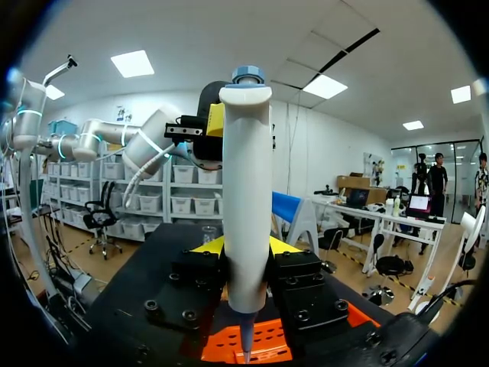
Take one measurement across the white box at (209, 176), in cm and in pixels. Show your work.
True span ≈ 24.9 cm
Edges: (198, 176), (216, 177)
Span in pixels = √((216 - 198)² + (177 - 176)²) = 18 px
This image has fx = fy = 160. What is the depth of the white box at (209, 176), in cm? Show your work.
Depth = focal length × true span / span in pixels = 160 × 24.9 / 18 = 221.3 cm
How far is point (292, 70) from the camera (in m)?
1.90
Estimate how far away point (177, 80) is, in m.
2.17
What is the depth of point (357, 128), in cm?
347.7
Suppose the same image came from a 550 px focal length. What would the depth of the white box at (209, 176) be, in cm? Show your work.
Depth = focal length × true span / span in pixels = 550 × 24.9 / 18 = 760.8 cm
